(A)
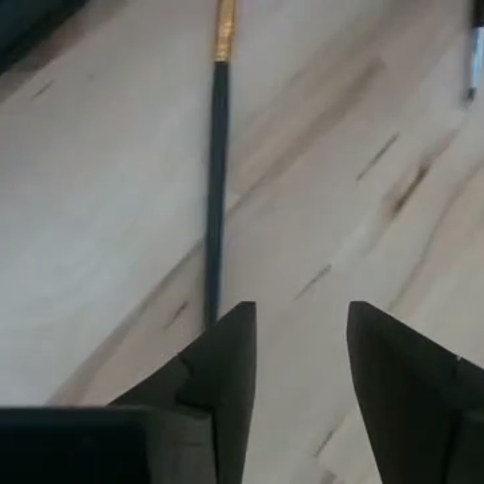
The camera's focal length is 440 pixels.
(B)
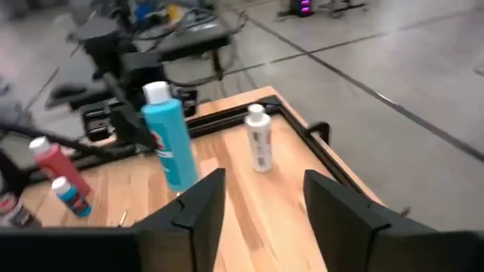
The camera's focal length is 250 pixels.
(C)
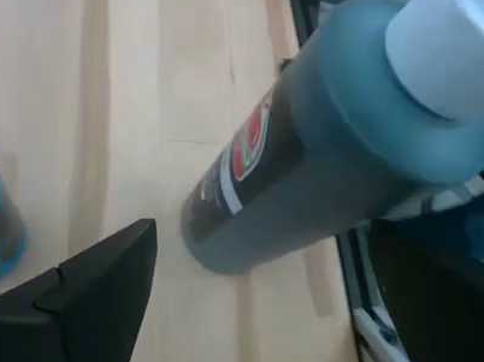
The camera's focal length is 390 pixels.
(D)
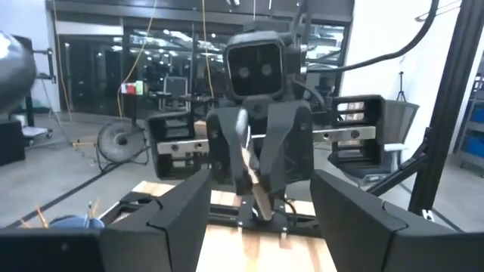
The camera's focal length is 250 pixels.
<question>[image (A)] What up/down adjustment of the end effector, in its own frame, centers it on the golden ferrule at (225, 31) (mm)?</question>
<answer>up 77 mm</answer>
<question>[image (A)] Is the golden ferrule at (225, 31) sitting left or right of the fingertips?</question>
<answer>left</answer>
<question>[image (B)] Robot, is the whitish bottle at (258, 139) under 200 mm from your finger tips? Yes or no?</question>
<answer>no</answer>
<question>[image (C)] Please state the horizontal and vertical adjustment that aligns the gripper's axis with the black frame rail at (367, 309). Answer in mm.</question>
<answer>right 62 mm, down 91 mm</answer>
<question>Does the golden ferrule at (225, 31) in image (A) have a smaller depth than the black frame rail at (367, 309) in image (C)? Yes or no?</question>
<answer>yes</answer>
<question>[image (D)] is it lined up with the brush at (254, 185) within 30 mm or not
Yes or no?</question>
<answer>yes</answer>
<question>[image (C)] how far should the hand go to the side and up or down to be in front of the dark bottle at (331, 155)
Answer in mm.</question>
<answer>right 11 mm, up 29 mm</answer>
